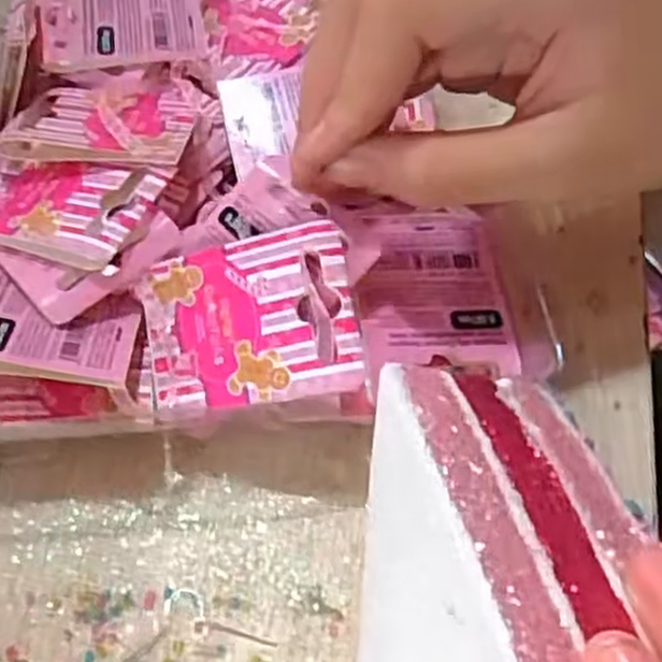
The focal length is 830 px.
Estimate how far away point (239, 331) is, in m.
0.221
